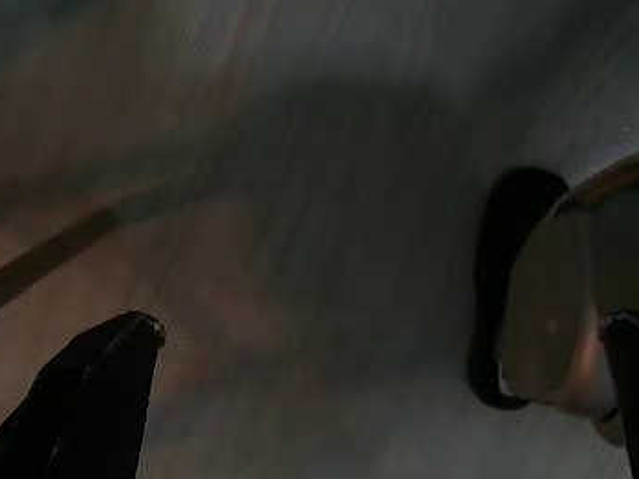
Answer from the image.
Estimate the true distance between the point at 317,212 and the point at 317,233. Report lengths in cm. 1.6 centimeters or so.
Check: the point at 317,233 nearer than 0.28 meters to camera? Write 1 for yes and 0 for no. 0
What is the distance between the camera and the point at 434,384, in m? It's 0.606 meters away.
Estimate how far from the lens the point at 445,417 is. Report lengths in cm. Somewhere near 60.8 centimeters.
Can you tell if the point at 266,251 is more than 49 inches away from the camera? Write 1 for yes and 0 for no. 0
